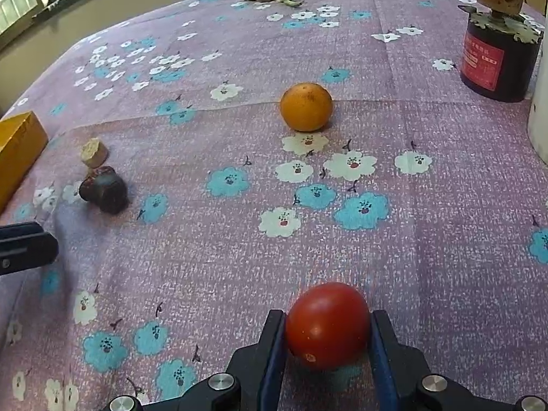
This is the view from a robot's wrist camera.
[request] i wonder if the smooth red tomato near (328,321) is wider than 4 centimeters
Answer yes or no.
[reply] no
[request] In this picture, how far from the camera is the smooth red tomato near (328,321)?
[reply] 102 millimeters
